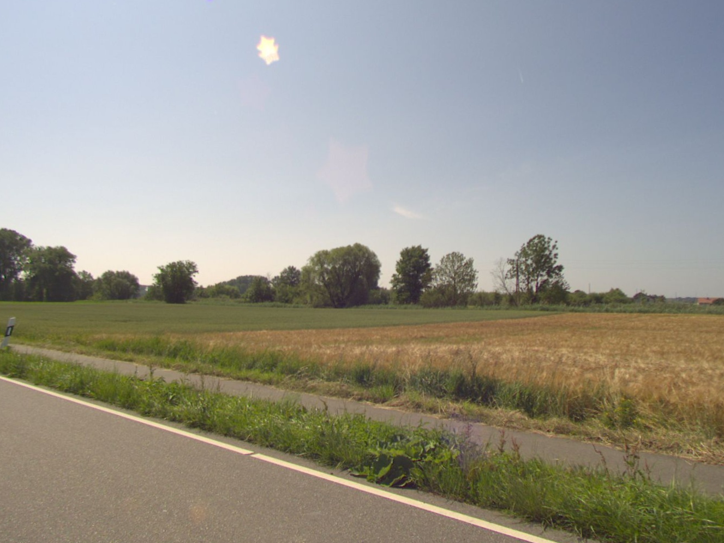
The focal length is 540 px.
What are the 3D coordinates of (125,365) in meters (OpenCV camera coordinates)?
(-6.35, 2.45, 14.29)

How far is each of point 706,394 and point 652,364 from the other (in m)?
3.92

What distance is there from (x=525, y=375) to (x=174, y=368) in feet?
28.1

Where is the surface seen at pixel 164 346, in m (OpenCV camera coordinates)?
(-6.00, 2.21, 16.24)

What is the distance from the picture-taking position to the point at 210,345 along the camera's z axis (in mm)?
16396

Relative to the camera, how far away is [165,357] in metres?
15.6

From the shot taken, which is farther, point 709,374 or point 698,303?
point 698,303

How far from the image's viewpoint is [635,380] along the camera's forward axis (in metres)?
9.13

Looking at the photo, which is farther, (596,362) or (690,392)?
(596,362)

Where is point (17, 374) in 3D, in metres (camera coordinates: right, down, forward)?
(-6.72, 1.95, 10.31)

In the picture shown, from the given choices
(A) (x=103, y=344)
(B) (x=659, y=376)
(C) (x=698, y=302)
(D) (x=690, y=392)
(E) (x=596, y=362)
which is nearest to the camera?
(D) (x=690, y=392)

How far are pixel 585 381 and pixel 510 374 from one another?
4.02 feet

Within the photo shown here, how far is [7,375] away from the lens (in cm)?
1052

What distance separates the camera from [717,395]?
7.95m

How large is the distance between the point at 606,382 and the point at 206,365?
9.67 m

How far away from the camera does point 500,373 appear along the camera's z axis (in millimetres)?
9843

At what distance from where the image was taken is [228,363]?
13615 millimetres

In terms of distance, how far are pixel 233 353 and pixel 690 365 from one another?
10483mm

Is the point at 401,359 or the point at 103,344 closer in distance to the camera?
the point at 401,359

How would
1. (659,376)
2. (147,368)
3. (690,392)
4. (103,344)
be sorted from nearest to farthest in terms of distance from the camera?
(690,392), (659,376), (147,368), (103,344)

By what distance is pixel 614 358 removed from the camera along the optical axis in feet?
41.6

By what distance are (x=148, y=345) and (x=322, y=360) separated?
6995 millimetres

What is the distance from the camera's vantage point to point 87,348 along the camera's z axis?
1817 centimetres
